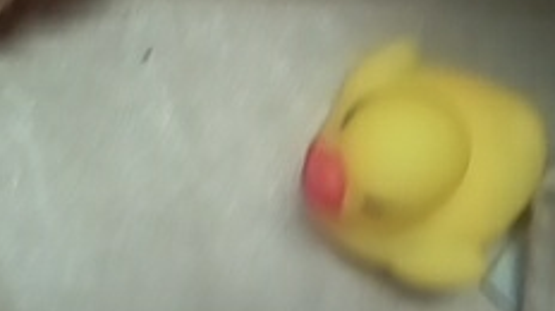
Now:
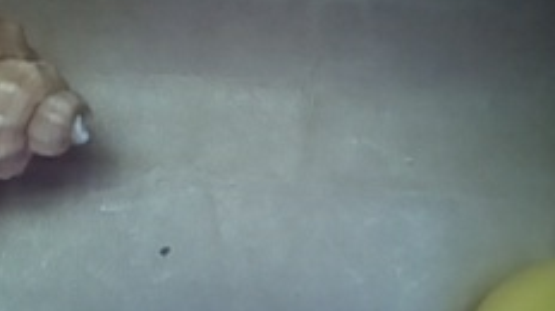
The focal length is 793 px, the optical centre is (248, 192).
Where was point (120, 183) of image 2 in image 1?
[113, 8]
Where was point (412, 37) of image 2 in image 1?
out of view
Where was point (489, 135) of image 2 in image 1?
out of view
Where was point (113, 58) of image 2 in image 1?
out of view
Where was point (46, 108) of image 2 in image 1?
out of view
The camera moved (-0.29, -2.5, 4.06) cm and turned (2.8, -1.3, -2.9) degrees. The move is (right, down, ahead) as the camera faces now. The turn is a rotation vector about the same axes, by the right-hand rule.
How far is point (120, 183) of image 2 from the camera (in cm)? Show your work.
Match in image 1: (113, 8)
Lens distortion: small
With the camera's turn undone = (113, 8) rotated by (-2.8, 1.3, 2.9) degrees = (141, 43)
Shift in y = 43 - 183 = -140 px
Pixels from centre = 43 - 192 = -149 px
Depth = (focal length * move down - pixels from centre * move ahead) / shift = (793 * (-2.5) - (-149) * 4.06) / (-140) = (-1982.5 - (-604.94)) / (-140) = -1377.56 / (-140) = 9.8 cm
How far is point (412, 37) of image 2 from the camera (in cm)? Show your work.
Match in image 1: out of view, so can't triangulate
Depth by eye ≈ 9.5 cm
